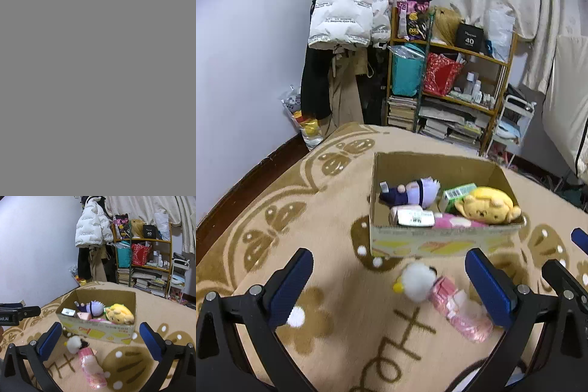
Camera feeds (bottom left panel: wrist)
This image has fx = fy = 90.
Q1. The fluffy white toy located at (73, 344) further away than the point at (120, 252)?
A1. no

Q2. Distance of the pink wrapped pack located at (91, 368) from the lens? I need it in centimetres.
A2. 18.8 centimetres.

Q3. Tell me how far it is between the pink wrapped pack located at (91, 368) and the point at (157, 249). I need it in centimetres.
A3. 133.6 centimetres

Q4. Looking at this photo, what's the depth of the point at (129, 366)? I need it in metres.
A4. It's roughly 0.193 metres from the lens.

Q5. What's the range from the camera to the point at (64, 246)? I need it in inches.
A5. Approximately 45.4 inches.

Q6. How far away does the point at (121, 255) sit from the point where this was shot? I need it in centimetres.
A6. That's 100.5 centimetres.

